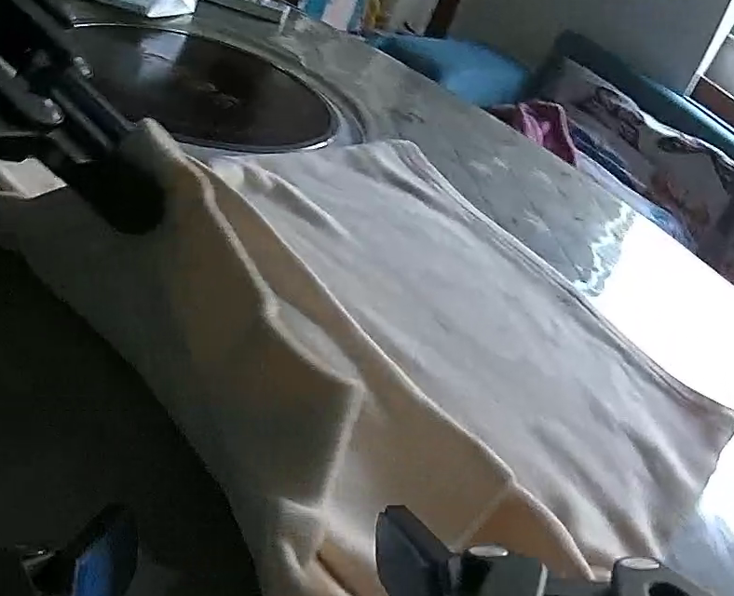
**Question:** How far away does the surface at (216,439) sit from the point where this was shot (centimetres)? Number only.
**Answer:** 18.2

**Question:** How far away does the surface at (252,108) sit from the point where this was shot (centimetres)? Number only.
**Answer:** 46.6

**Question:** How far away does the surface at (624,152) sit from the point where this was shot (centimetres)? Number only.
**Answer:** 174.1

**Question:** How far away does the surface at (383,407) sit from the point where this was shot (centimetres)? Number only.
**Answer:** 22.6

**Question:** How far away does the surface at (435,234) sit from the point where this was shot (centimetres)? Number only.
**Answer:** 38.6

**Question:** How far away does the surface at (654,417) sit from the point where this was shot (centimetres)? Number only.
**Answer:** 32.6

